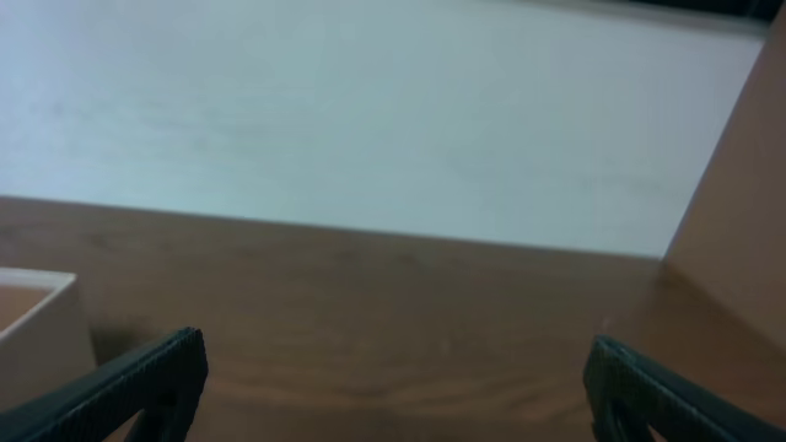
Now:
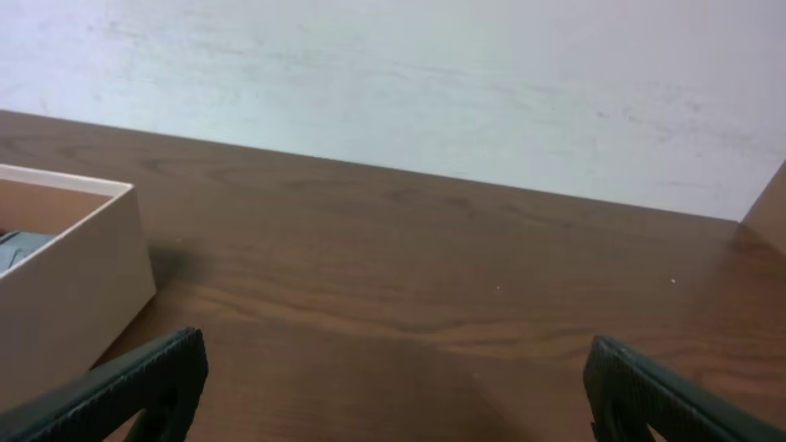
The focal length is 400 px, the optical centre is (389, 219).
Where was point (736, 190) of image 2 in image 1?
[655, 231]
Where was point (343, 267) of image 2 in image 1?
[293, 335]
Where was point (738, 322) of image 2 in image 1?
[662, 357]
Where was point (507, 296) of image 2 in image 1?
[453, 351]
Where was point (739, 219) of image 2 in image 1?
[661, 256]
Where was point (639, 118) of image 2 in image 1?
[564, 172]
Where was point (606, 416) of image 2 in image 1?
on the gripper
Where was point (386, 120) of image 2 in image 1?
[334, 184]
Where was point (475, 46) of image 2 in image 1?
[412, 115]
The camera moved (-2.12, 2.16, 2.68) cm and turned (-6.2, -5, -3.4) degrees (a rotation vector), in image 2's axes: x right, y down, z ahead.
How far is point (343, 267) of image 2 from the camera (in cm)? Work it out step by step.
In image 1: (293, 335)
Lens distortion: small
Corrected for the turn = (293, 335) rotated by (6.2, 5, 3.4) degrees = (326, 283)
Disparity in x = 326 − 343 = -17 px
Pixels from centre = 326 − 389 = -63 px
Depth = (focal length × move right − pixels from centre × move ahead) / disparity = (400 × (-2.12) − (-63) × 2.68) / (-17) = (-848 − (-168.84)) / (-17) = -679.16 / (-17) = 40.0 cm
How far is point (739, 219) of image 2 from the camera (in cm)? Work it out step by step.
In image 1: (661, 256)
Lens distortion: small
Corrected for the turn = (661, 256) rotated by (6.2, 5, 3.4) degrees = (712, 232)
Disparity in x = 712 − 739 = -27 px
Pixels from centre = 712 − 389 = 323 px
Depth = (focal length × move right − pixels from centre × move ahead) / disparity = (400 × (-2.12) − 323 × 2.68) / (-27) = (-848 − 865.64) / (-27) = -1713.64 / (-27) = 63.5 cm
